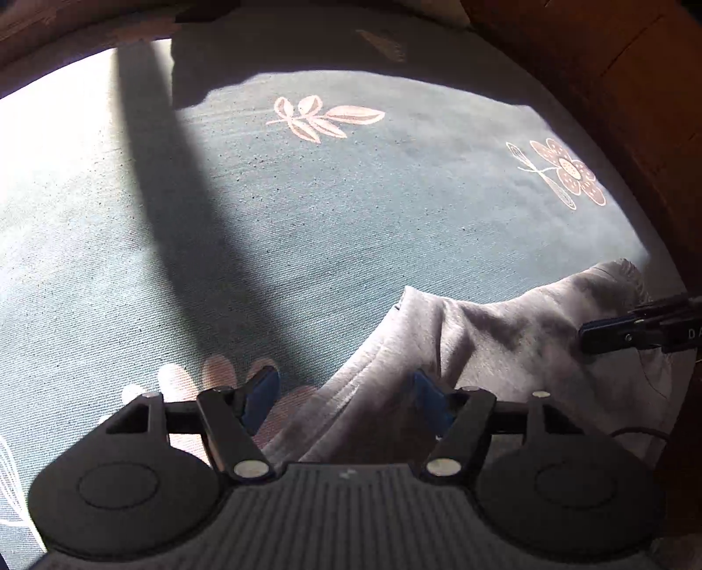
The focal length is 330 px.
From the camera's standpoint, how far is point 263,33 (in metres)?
0.36

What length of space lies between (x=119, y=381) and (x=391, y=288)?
181mm

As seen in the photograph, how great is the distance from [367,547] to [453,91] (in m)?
0.52

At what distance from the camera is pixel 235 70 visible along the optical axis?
29.3 centimetres

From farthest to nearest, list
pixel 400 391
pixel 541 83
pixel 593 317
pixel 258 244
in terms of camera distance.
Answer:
pixel 541 83 → pixel 593 317 → pixel 258 244 → pixel 400 391

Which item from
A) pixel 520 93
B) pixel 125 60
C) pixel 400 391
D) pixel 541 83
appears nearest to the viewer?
pixel 400 391

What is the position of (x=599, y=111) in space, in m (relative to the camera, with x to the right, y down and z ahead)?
(0.595, -0.433, 0.501)

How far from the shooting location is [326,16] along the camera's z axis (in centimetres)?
44.7

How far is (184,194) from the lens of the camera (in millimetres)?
210

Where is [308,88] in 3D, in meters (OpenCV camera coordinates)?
(-0.041, -0.223, 0.301)

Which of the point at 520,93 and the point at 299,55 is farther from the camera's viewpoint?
the point at 520,93

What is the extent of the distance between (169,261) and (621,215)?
63.3cm

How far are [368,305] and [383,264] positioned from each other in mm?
34

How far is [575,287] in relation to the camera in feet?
0.79

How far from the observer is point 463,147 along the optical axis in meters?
0.32

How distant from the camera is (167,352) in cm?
16.4

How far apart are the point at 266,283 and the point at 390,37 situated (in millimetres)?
537

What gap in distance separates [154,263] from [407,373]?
166 mm

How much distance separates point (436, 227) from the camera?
0.25 m

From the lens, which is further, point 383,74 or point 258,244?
point 383,74

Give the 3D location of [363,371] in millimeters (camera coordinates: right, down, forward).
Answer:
(8, 37, 157)

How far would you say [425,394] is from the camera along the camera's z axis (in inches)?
5.08

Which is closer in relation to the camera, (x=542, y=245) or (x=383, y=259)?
(x=383, y=259)
